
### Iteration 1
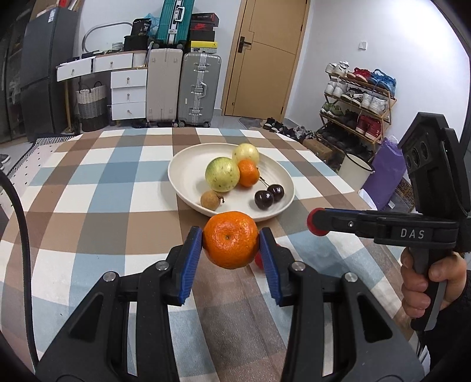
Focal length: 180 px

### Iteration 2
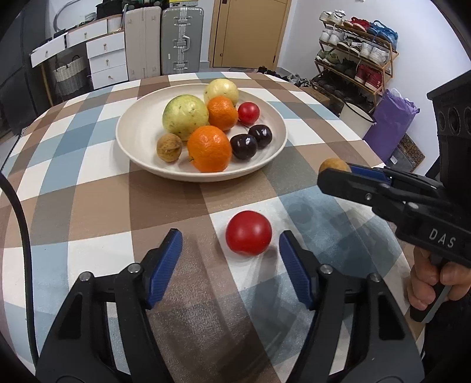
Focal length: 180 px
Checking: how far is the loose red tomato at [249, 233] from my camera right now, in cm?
12.8 cm

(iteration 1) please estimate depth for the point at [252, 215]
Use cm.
27.9 cm

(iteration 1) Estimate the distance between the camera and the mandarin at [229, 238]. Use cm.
12.0 cm

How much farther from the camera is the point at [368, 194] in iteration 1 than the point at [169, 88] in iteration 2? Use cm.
98.3 cm

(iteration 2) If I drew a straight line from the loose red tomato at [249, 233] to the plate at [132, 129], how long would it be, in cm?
20.3 cm

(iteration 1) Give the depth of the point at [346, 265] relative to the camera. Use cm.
22.2 cm

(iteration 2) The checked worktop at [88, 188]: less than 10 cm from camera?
no

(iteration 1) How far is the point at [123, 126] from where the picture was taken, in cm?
175.5 cm

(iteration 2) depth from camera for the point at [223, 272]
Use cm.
13.3 cm

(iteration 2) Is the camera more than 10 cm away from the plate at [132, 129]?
yes

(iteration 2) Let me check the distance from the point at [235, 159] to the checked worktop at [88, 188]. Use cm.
18.0 cm

